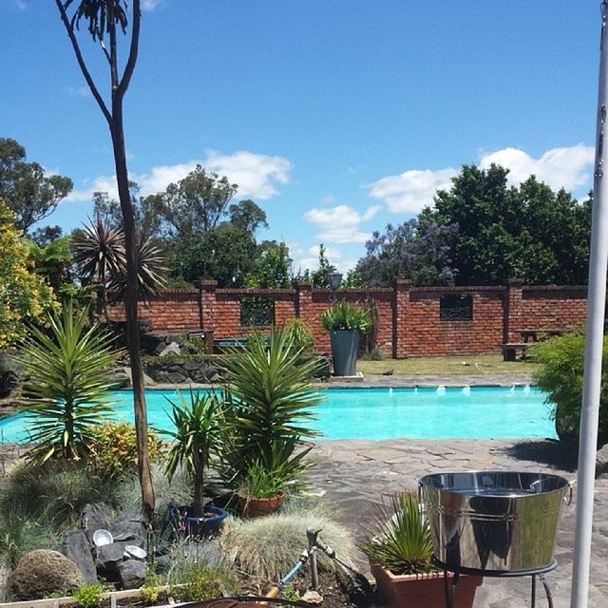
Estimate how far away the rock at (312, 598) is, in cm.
351.0
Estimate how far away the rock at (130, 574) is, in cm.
361.9
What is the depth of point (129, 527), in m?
4.086
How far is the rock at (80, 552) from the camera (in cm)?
372.7
